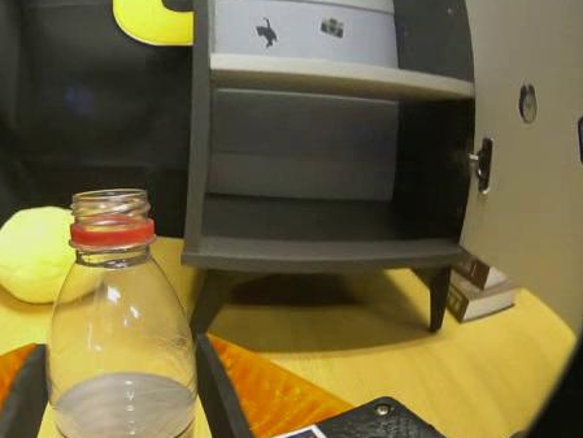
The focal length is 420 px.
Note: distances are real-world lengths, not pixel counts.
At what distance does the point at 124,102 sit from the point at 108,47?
140 mm

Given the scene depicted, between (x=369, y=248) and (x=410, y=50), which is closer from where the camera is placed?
(x=369, y=248)

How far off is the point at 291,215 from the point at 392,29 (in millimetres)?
417

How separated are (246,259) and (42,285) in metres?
0.278

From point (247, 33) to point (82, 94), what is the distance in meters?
0.402

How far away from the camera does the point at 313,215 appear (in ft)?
1.937

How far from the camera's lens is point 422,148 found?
2.028 ft

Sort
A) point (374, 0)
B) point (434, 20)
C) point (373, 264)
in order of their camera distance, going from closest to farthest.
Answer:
1. point (373, 264)
2. point (434, 20)
3. point (374, 0)

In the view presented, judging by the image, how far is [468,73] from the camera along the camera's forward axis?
1.526 feet

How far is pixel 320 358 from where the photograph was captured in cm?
46.6

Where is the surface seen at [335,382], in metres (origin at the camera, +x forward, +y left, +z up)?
(0.418, -0.065, -0.198)

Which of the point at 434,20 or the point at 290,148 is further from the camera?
the point at 290,148

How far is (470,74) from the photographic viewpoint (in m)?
0.461

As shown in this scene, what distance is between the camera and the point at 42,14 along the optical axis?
2.247 ft

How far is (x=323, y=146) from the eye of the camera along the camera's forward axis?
69.5 cm

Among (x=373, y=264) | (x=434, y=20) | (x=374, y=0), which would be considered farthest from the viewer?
(x=374, y=0)

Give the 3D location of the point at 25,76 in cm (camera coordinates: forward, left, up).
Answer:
(72.1, 57.8, 35.8)

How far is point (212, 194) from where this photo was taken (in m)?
0.665

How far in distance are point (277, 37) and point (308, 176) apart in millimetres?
268

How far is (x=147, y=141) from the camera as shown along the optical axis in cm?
80.6

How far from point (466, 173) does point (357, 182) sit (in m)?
0.268

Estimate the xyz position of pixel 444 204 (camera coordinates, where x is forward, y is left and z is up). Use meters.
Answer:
(0.547, -0.217, 0.011)

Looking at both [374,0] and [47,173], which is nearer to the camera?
[374,0]
